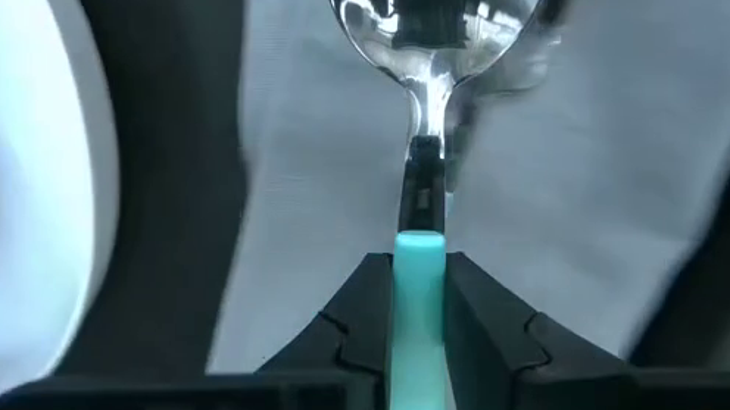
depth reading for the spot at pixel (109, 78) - 17.3 cm
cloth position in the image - (618, 156)
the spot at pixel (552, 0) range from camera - 11.5 cm
